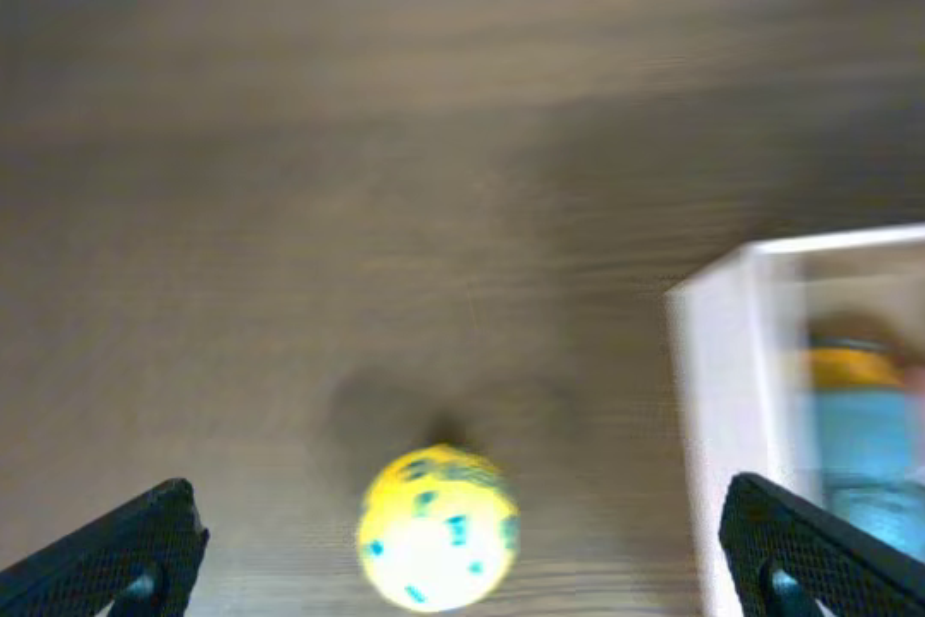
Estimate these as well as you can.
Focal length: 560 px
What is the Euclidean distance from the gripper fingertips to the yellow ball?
approx 137 millimeters

